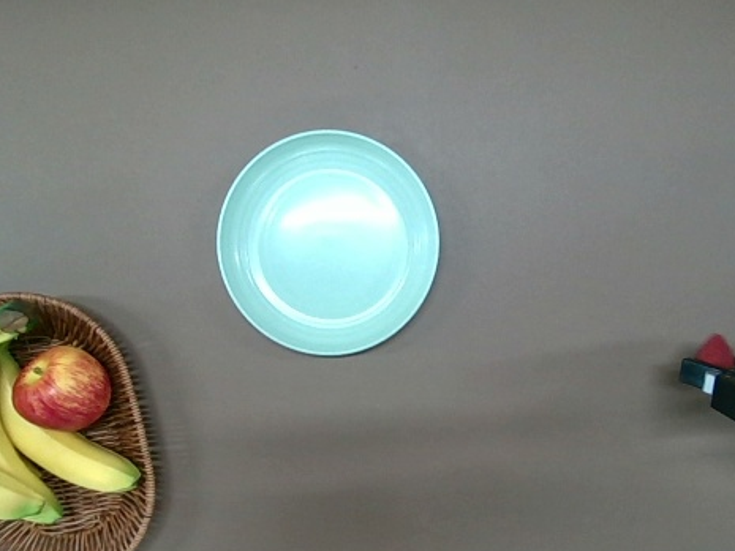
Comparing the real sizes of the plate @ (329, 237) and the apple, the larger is the plate.
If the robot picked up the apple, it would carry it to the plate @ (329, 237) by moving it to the right in the frame.
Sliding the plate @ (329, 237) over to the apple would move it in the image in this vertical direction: down.
